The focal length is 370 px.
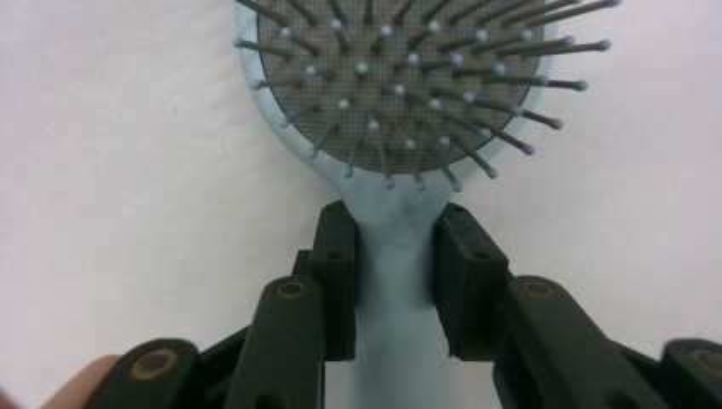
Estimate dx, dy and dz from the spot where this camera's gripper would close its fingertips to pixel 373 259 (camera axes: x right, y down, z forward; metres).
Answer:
(-0.007, 0.005, -0.028)

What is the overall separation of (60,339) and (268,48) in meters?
0.117

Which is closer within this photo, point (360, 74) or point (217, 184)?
point (360, 74)

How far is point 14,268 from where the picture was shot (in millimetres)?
111

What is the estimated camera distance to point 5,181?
10.5 cm

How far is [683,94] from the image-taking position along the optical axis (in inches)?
4.04

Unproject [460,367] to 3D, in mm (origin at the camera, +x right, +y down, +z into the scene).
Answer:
(30, 49, 111)

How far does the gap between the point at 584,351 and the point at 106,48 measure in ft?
0.419

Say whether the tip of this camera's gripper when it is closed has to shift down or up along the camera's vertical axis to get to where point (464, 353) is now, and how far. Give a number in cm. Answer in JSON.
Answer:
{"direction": "down", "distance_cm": 2.4}

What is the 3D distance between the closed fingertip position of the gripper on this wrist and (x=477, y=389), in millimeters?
57

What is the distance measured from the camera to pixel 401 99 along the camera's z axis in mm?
71

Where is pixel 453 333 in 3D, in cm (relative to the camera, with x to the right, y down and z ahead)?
(2.0, 2.7, 7.9)

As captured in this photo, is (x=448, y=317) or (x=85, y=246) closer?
(x=448, y=317)

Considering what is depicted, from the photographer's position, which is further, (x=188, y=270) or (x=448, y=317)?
(x=188, y=270)

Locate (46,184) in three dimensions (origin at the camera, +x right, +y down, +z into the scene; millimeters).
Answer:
(-91, -6, 106)

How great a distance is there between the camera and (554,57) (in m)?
0.100

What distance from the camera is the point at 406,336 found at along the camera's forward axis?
0.087 m

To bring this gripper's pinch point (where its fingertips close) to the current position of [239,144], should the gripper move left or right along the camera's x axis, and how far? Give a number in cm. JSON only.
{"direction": "left", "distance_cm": 4.4}

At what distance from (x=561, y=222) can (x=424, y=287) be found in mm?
52

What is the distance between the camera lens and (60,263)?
0.364 ft

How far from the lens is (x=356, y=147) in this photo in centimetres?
7.2

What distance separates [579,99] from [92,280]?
0.153m

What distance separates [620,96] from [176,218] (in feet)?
0.432

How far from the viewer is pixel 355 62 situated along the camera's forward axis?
0.070 m

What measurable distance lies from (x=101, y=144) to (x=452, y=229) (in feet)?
0.324
